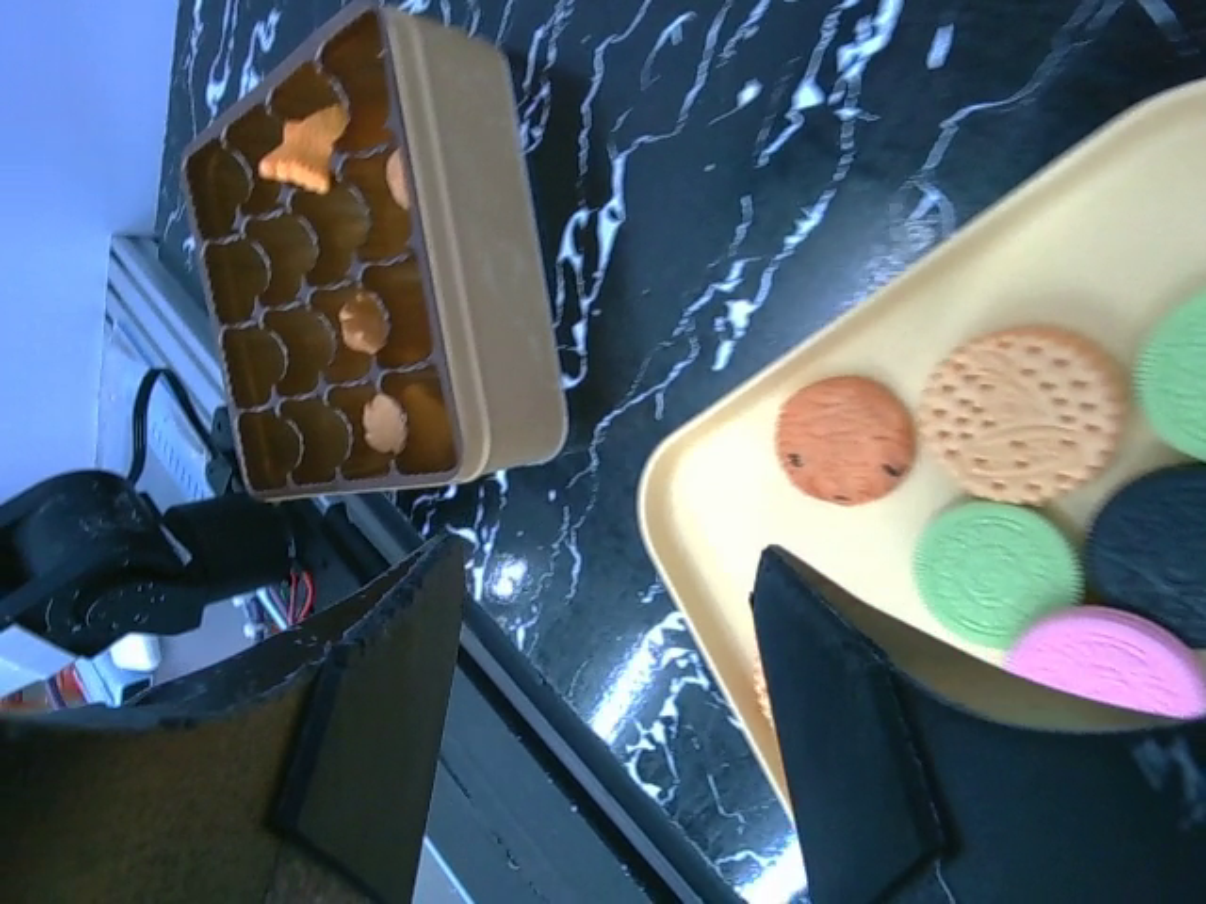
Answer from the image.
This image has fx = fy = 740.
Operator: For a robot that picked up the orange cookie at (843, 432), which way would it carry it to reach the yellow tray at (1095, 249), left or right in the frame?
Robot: right
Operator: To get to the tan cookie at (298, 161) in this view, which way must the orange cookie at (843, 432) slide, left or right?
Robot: left
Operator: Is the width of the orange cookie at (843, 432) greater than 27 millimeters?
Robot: yep
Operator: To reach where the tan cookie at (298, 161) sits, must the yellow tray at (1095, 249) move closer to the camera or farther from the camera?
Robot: farther
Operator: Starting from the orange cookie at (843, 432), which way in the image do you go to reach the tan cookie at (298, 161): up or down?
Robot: up
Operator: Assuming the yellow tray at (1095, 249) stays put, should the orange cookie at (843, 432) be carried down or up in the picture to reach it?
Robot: up
